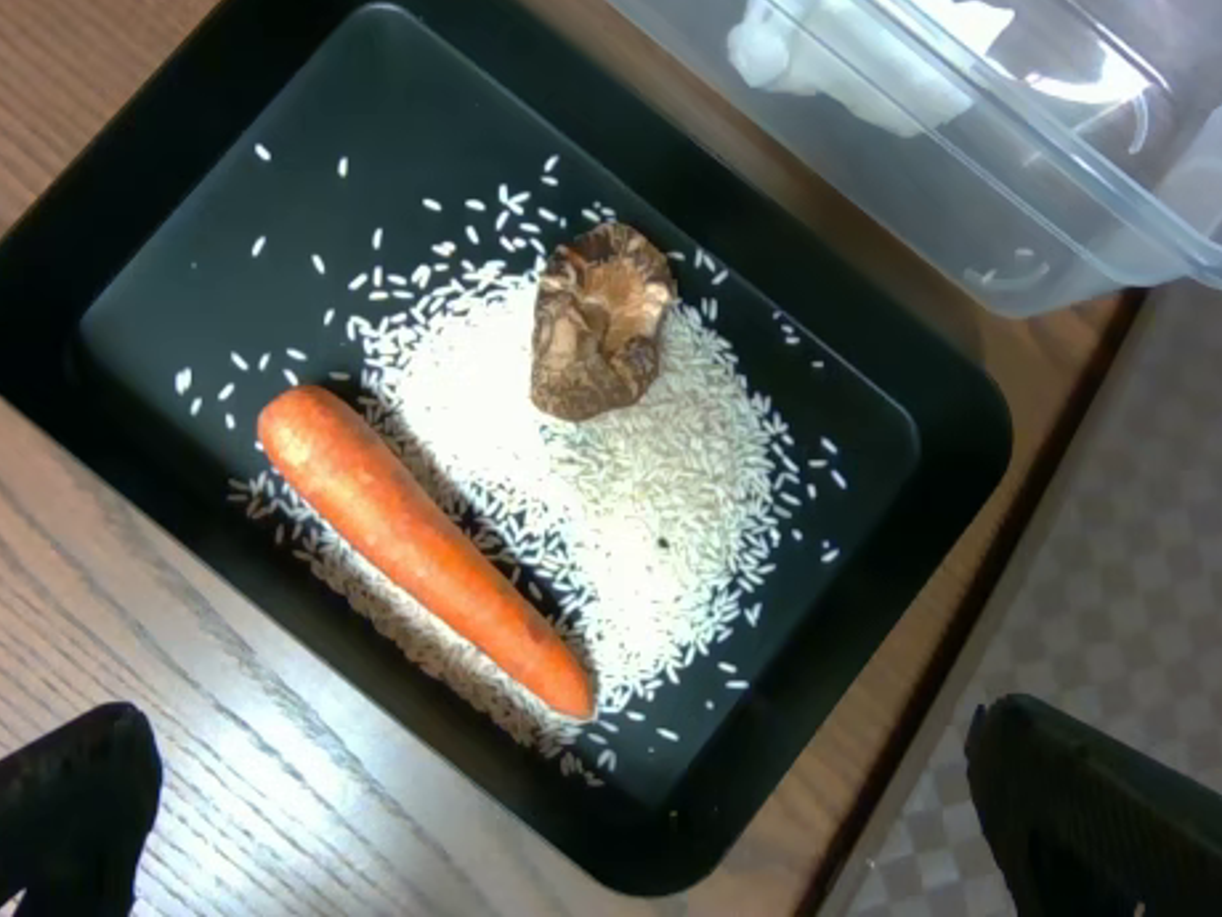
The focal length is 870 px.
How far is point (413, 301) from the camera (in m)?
0.287
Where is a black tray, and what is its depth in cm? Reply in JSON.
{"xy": [375, 62], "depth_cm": 29.4}
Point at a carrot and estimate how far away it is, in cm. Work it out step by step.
Position in the image: (328, 450)
Opposite edges: (274, 400), (589, 716)
Apparent size = √((589 − 274)² + (716 − 400)²) = 446 px
True size ≈ 13.6 cm
Depth = focal length × true size ÷ apparent size = 870 × 13.6 ÷ 446 = 26.5 cm
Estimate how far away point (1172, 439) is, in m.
0.298
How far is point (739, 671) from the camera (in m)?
0.283
